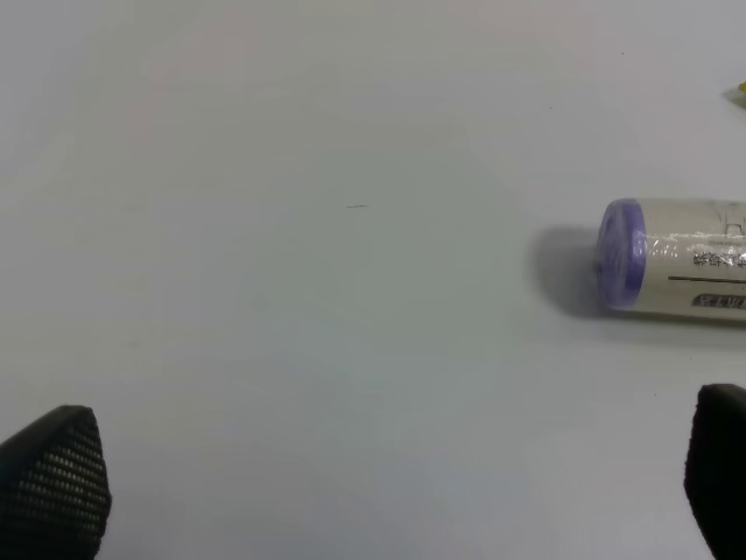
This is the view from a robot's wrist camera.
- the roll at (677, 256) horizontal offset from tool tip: Right by 150 millimetres
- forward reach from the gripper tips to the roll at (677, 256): 234 millimetres
